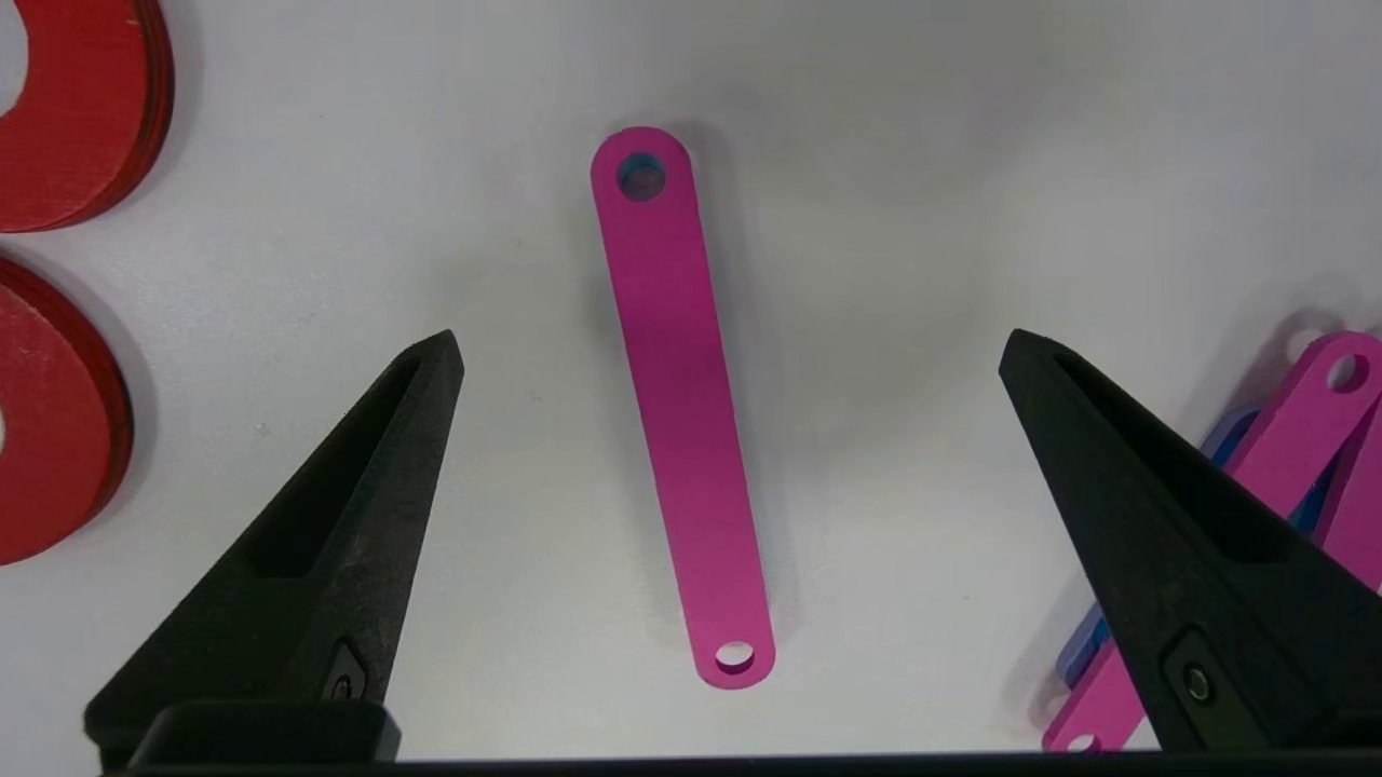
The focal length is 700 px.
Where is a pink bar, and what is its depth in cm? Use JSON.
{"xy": [654, 244], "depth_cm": 13.9}
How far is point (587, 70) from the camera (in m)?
0.14
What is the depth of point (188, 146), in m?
0.14
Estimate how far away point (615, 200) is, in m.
0.14
